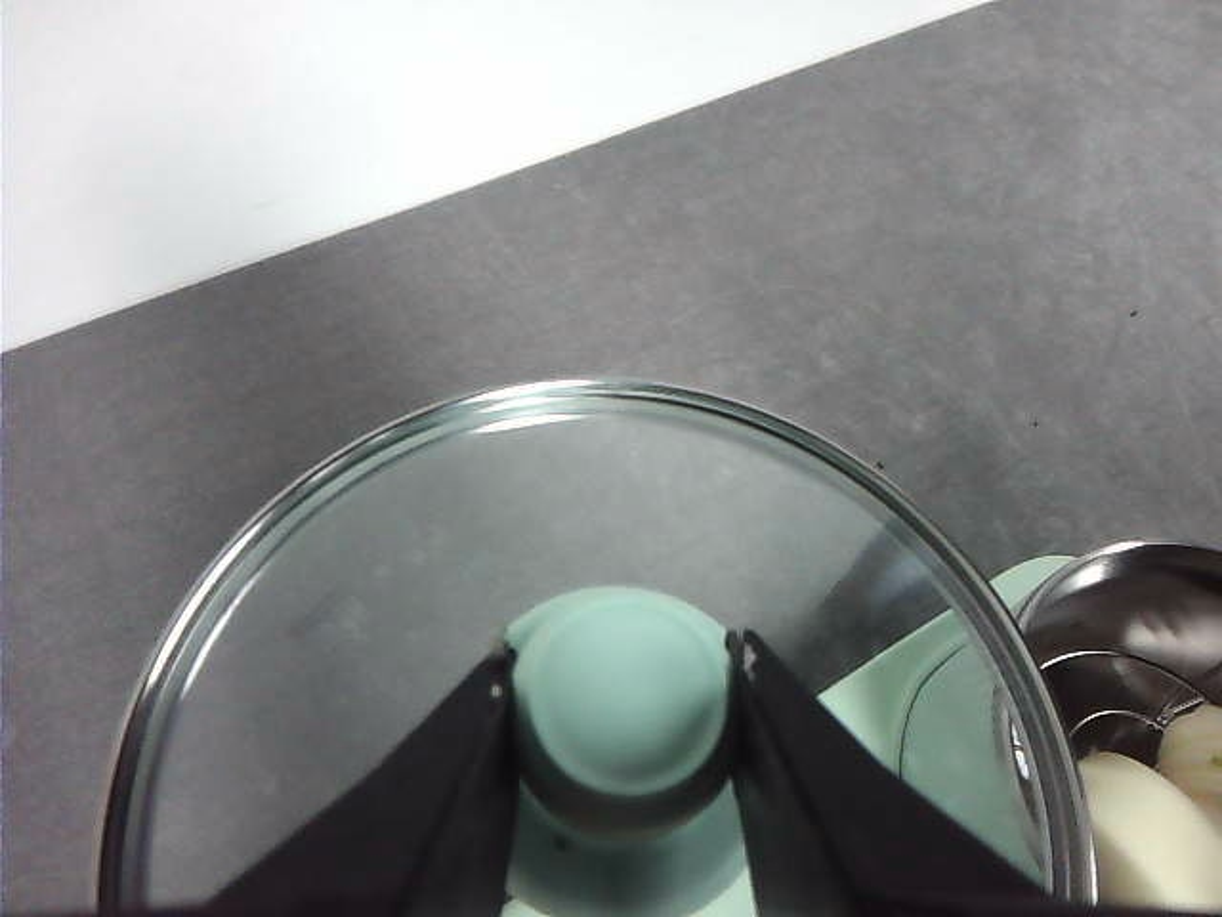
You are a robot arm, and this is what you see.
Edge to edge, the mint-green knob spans 26 mm.
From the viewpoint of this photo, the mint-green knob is 108 mm away.
